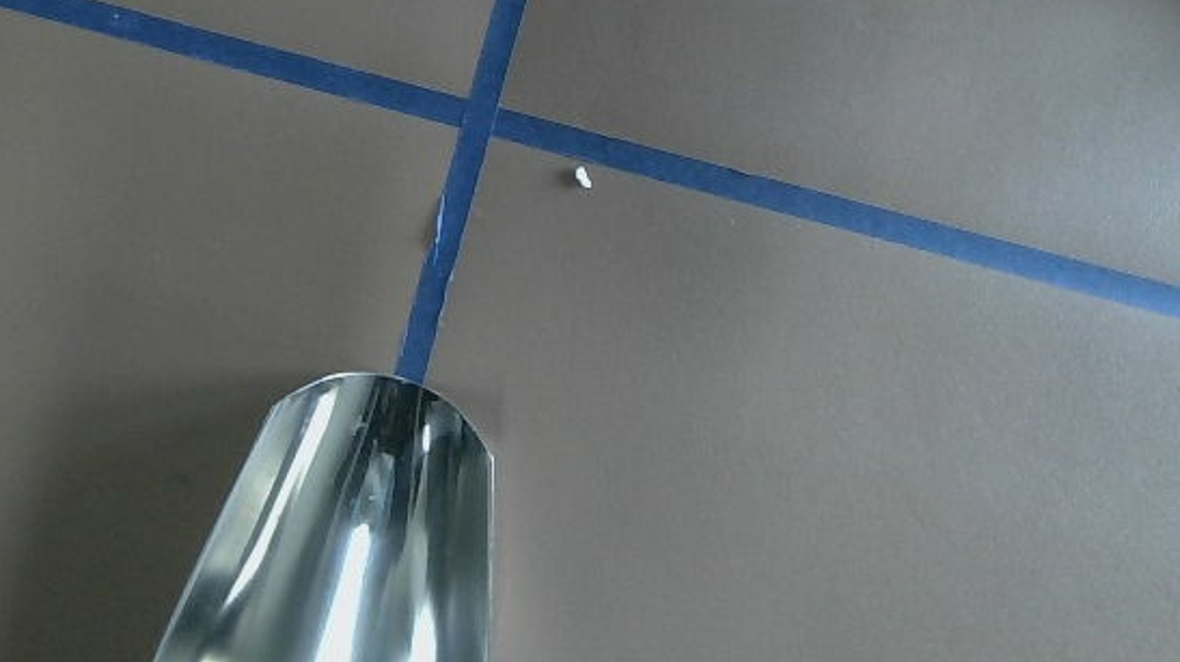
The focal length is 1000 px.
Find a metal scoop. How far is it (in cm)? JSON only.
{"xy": [333, 609], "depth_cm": 29.9}
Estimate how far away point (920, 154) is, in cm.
33.3
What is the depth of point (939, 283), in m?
0.331
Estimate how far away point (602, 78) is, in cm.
33.0
